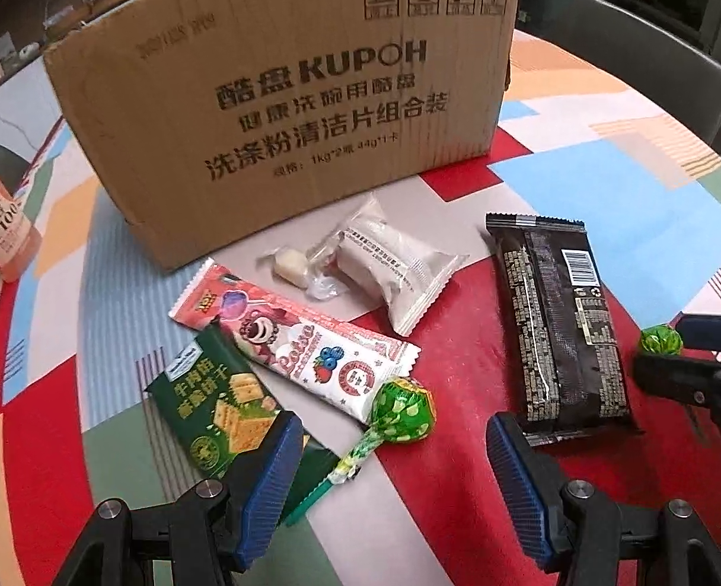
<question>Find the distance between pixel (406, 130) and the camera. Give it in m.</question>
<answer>0.194</answer>
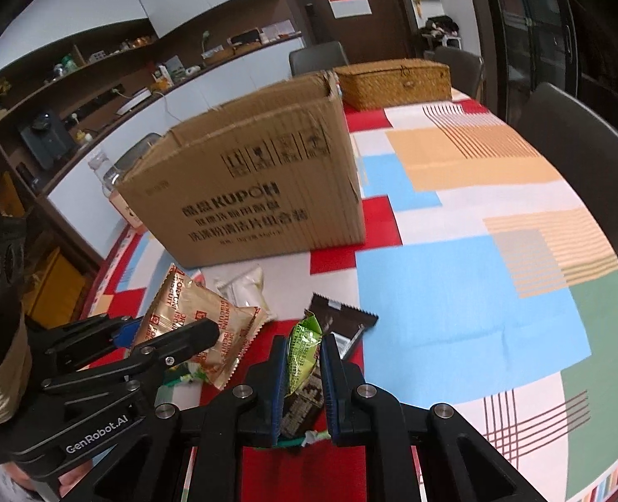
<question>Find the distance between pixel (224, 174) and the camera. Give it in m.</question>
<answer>0.200</answer>
